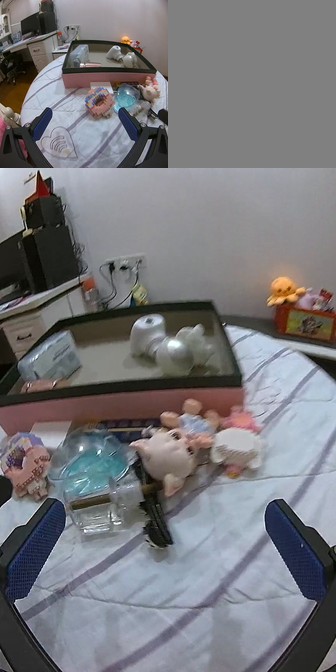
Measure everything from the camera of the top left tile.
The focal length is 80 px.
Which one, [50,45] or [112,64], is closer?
[112,64]

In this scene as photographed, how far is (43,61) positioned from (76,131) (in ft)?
3.801

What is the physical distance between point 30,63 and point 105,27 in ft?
6.330

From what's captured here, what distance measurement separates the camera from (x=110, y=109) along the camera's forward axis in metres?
0.140

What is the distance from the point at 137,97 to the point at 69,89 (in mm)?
171

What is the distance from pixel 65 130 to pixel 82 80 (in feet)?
0.374

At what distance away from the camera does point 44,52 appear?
923 millimetres

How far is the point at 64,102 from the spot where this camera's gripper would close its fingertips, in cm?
5.7

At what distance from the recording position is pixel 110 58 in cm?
30.2

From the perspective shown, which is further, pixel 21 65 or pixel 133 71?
pixel 21 65

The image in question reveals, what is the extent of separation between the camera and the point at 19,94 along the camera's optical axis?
103.5 cm

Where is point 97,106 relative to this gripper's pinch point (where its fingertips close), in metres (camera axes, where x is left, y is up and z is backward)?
(-0.024, -0.004, -0.010)

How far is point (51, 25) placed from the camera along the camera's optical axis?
92.3 cm

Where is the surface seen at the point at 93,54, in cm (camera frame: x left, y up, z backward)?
(-4.0, 12.9, -32.7)

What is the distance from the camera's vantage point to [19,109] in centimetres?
84.6

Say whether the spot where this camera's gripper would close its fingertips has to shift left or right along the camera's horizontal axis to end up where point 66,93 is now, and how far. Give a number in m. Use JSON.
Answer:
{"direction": "left", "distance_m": 0.043}

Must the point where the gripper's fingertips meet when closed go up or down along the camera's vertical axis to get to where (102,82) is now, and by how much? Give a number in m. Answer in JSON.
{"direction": "up", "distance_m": 0.041}

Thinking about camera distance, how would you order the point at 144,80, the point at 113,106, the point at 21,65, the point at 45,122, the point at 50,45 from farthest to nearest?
the point at 21,65 > the point at 50,45 > the point at 144,80 > the point at 113,106 > the point at 45,122

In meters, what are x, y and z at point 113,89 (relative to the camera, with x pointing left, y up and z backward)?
(-0.074, -0.014, -0.192)

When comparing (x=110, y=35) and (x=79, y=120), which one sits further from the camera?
(x=110, y=35)

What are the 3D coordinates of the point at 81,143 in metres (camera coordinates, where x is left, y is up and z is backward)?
(0.005, -0.101, -0.107)

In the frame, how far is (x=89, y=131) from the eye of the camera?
0.123 meters

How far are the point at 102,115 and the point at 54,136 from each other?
10.1 cm

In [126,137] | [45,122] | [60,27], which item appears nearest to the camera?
[45,122]

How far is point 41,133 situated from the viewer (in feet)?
0.223

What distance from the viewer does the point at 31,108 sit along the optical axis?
15.0 cm

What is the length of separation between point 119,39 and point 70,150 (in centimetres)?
147.1
